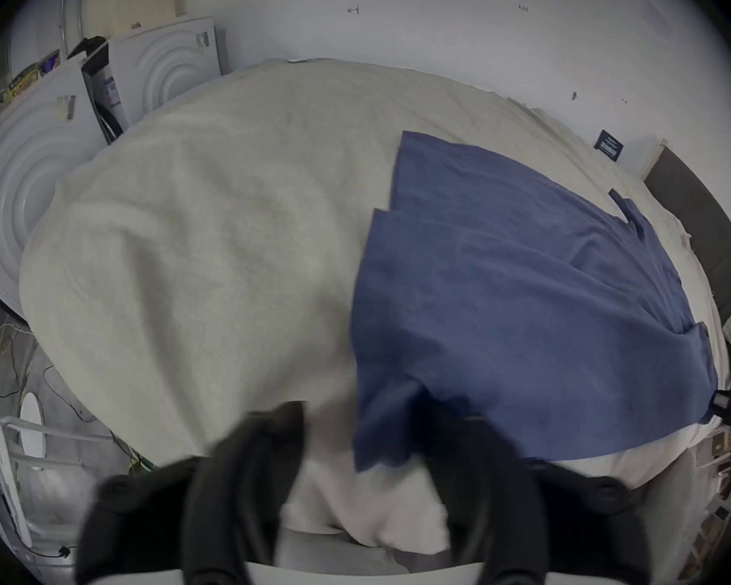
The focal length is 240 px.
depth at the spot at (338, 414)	11.7 cm.
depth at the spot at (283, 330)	13.3 cm.
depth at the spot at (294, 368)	12.4 cm.
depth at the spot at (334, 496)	9.6 cm.
